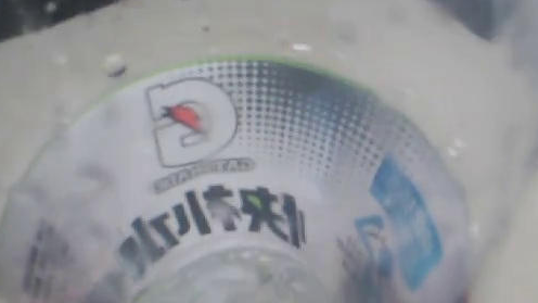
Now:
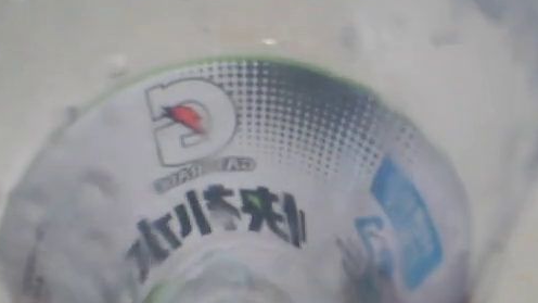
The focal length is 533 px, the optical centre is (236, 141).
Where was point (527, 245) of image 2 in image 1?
out of view
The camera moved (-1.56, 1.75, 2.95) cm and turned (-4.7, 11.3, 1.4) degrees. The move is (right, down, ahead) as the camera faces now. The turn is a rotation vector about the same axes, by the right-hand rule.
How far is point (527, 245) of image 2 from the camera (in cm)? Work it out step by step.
Same point in image 1: out of view, so can't triangulate
Estimated depth ≈ 36.8 cm
